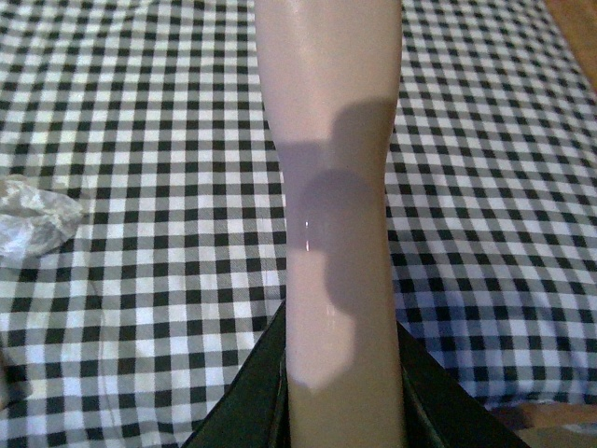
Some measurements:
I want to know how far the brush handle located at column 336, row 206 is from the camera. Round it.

approximately 0.08m

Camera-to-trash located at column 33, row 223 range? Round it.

approximately 0.21m

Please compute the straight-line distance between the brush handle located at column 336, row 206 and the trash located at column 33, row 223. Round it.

approximately 0.21m

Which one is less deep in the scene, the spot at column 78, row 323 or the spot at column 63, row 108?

the spot at column 78, row 323

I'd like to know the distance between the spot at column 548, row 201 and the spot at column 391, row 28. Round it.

approximately 0.24m

